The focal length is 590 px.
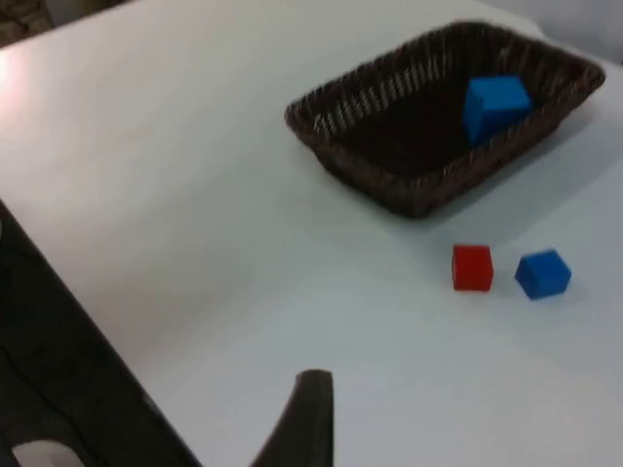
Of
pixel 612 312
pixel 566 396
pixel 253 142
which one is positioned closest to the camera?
pixel 566 396

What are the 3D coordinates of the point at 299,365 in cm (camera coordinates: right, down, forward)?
(-0.9, 8.8, 45.4)

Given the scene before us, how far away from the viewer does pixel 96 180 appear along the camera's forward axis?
62.5 centimetres

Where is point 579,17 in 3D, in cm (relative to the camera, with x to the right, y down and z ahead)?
(34.4, -29.9, 76.6)

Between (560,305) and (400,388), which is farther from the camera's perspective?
(560,305)

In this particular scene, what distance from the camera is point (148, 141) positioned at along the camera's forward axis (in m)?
0.67

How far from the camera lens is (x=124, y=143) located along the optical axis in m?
0.67

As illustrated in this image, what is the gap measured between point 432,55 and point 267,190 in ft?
0.83

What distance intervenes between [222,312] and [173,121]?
299 mm

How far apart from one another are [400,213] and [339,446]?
23.1cm

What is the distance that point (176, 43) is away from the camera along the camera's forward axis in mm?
826

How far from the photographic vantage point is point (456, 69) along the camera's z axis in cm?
70.3

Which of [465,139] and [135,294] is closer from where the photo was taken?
[135,294]

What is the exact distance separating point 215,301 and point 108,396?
849mm

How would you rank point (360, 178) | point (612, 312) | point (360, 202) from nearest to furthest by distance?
point (612, 312) → point (360, 178) → point (360, 202)

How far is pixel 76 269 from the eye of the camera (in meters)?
0.54

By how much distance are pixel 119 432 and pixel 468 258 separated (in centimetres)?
92.6

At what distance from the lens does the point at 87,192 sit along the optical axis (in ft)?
2.01

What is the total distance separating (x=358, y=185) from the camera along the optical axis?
1.848ft

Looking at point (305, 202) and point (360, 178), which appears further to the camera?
point (305, 202)

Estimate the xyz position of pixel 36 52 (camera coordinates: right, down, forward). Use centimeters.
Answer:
(-37.8, -27.5, 82.7)

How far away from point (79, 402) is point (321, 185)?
2.907ft

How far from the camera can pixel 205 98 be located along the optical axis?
72.6 centimetres
